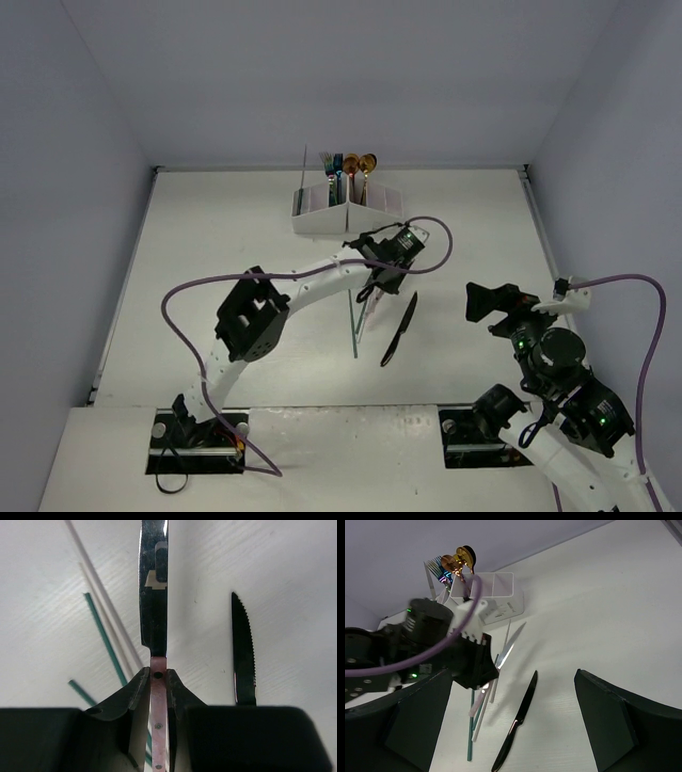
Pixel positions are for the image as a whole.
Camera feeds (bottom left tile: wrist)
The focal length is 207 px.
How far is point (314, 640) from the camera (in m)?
0.175
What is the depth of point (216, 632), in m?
0.177
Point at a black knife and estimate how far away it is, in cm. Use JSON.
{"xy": [242, 651], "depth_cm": 18.0}
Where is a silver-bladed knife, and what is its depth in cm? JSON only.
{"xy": [153, 599], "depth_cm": 12.4}
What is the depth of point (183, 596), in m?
0.168
